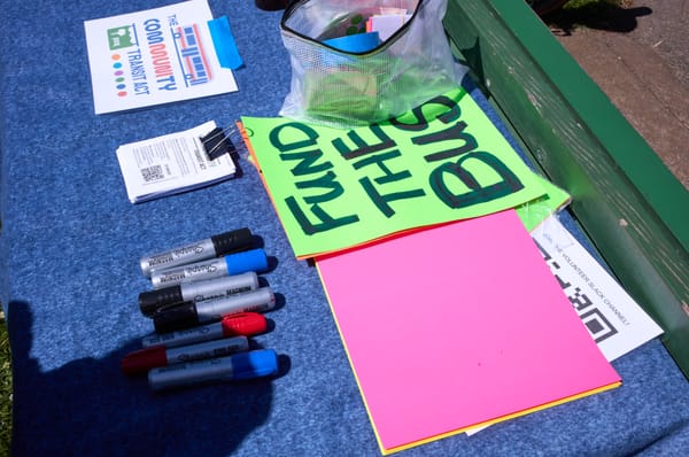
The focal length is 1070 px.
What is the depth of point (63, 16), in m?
1.58
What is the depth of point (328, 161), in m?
1.32
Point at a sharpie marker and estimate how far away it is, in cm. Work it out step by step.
Location: (180, 354)
Endpoints: (122, 364), (248, 342)
Size in the image = √((248 − 122)² + (364 − 342)²) = 128 px
Physical size ≈ 13.7 cm
Distance from the camera = focal length × physical size ÷ size in the image = 1070 × 13.7 ÷ 128 = 114.5 cm
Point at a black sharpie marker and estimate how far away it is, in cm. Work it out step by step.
Location: (213, 310)
Endpoints: (153, 323), (275, 296)
Size in the image = √((275 − 153)² + (323 − 296)²) = 125 px
Physical size ≈ 13.6 cm
Distance from the camera = focal length × physical size ÷ size in the image = 1070 × 13.6 ÷ 125 = 116.4 cm
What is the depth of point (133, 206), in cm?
130.4
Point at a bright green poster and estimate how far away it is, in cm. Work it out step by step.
Location: (386, 173)
Endpoints: (266, 183), (521, 162)
Size in the image = √((521 − 266)² + (183 − 162)²) = 256 px
Physical size ≈ 31.3 cm
Distance from the camera = focal length × physical size ÷ size in the image = 1070 × 31.3 ÷ 256 = 130.8 cm
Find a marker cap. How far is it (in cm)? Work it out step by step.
Location: (254, 364)
Endpoints: (232, 369), (277, 359)
Size in the image = √((277 − 232)² + (369 − 359)²) = 46 px
Physical size ≈ 4.9 cm
Distance from the camera = focal length × physical size ÷ size in the image = 1070 × 4.9 ÷ 46 = 114.0 cm
